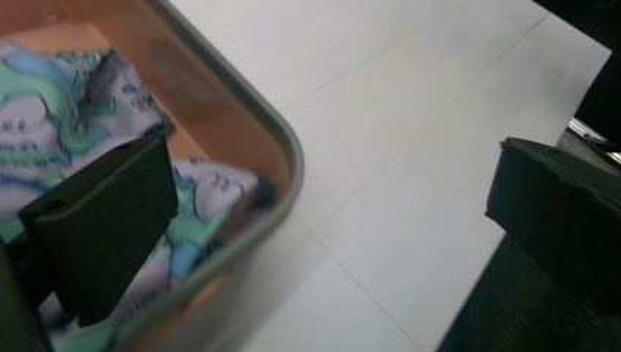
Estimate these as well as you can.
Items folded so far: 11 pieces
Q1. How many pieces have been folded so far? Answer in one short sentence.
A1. So far, 11 pieces have been folded.

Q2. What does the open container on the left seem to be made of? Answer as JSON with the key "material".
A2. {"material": "plastic"}

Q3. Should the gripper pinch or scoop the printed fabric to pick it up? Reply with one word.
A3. Pinch

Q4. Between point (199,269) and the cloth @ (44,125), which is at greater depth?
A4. the cloth @ (44,125)

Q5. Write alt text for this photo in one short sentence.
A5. Two dark gripper fingers hover over a pale tiled floor beside an open bin holding printed fabric.

